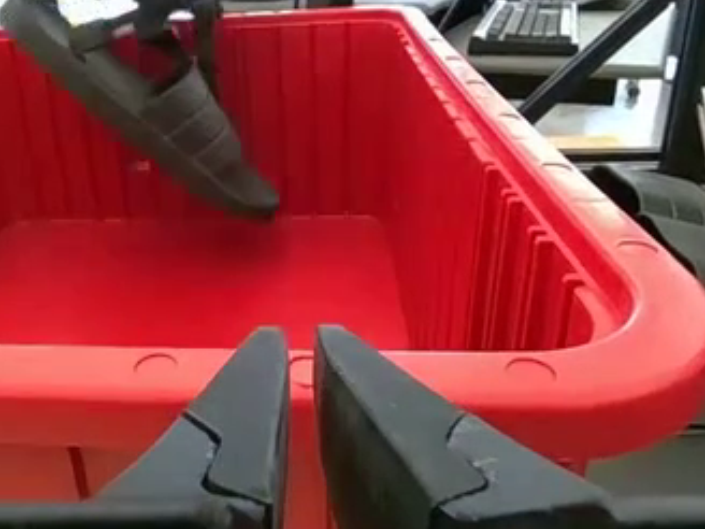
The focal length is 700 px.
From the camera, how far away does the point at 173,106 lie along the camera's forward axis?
49.5cm

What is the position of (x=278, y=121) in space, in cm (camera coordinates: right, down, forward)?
(-6.3, -11.8, 56.9)

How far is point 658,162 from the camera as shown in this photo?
32.78 inches

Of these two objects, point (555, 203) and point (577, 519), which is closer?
point (577, 519)

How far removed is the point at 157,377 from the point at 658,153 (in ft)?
2.66

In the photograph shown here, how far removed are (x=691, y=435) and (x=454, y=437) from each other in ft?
1.25

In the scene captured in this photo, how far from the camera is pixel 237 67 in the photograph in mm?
551

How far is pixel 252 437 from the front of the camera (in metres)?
0.07

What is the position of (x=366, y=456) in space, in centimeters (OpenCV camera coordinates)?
(0.1, 2.1, 7.9)

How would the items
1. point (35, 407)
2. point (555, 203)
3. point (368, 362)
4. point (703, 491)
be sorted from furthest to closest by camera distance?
point (703, 491) > point (555, 203) > point (35, 407) > point (368, 362)

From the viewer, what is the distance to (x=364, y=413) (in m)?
0.08

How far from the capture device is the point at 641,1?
0.74m

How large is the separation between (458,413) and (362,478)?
0.044 ft

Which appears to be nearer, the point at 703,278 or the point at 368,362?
the point at 368,362

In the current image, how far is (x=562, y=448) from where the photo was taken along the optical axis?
0.14 meters

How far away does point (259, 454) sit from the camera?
6.6cm

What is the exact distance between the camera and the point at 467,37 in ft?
3.98

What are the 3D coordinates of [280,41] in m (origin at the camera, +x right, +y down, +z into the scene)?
(-0.058, -0.177, 0.543)

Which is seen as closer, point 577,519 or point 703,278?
point 577,519

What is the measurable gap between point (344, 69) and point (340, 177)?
0.09 metres

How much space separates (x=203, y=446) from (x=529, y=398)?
0.09 metres

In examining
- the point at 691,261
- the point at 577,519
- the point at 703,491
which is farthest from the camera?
the point at 691,261

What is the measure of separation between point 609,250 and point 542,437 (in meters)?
0.07
